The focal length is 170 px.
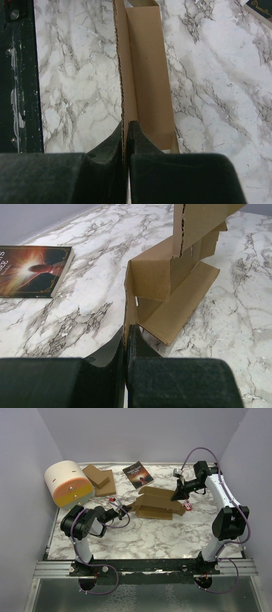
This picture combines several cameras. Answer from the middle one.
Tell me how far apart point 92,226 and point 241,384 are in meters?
0.520

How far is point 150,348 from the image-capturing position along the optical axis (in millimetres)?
92

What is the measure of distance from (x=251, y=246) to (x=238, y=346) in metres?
0.305

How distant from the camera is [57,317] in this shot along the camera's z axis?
0.270 m

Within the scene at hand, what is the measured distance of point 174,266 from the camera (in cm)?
26.0

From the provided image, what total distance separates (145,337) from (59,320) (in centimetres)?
14.2

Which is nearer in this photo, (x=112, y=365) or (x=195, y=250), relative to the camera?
(x=112, y=365)

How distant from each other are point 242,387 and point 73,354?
0.709 ft

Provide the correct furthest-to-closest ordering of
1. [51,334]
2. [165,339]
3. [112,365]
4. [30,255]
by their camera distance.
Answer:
[30,255], [51,334], [165,339], [112,365]

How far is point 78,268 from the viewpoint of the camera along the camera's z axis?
1.169ft

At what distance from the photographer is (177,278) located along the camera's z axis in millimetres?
282

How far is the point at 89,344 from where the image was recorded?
0.775ft

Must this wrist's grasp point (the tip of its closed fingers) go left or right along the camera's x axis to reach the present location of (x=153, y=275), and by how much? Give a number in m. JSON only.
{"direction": "right", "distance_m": 0.022}

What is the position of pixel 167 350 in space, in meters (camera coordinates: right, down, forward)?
(0.041, 0.058, 0.228)

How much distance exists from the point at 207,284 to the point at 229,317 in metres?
0.073

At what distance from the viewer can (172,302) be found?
0.883 ft

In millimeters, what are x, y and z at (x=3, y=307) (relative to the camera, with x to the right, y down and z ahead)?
(-233, -1, 287)

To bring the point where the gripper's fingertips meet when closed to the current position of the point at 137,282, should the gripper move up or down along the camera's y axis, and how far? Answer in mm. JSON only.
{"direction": "up", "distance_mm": 45}

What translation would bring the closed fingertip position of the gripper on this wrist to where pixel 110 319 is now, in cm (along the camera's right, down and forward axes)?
(-3.5, -0.1, 11.6)

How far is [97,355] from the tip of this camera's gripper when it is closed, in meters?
0.069

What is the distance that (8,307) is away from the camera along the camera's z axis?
287mm

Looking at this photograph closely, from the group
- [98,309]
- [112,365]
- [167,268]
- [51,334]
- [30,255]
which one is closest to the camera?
[112,365]

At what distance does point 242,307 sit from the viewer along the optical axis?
10.88 inches

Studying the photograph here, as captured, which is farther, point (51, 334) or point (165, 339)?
point (51, 334)

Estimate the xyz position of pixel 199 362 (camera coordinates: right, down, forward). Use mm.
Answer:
(12, 11, 33)

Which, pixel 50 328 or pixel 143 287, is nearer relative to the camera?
pixel 143 287

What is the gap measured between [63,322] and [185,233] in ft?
0.717
